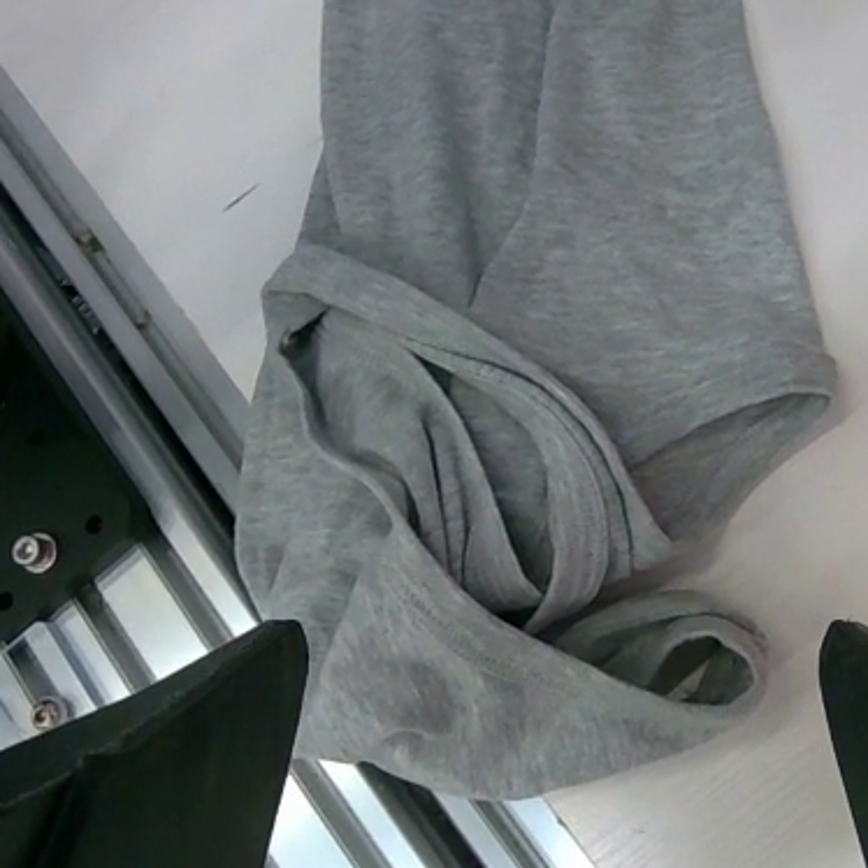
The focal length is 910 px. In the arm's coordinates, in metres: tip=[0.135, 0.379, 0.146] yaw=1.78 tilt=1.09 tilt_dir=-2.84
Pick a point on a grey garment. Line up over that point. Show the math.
Grey garment: at (544, 337)
Where the gripper would land: (627, 676)
Error right in the picture ≈ -0.025 m
Error up in the picture ≈ 0.104 m
Picture right, in the arm's axes = (cos(yaw), sin(yaw)) = (cos(1.78), sin(1.78)) = (-0.208, 0.978)
Picture up, in the arm's axes = (-sin(yaw), cos(yaw)) = (-0.978, -0.208)
Move = error right * picture right + error up * picture up = -0.025 * (-0.208, 0.978) + 0.104 * (-0.978, -0.208) = (-0.097, -0.046) m
Goal = tip + move = (0.135, 0.379) + (-0.097, -0.046) = (0.038, 0.333) m
Length of the move = sqrt((-0.097)^2 + (-0.046)^2) = 0.107 m
Lined up before the move (within 0.02 m)? 0.107 >= 0.02, so no
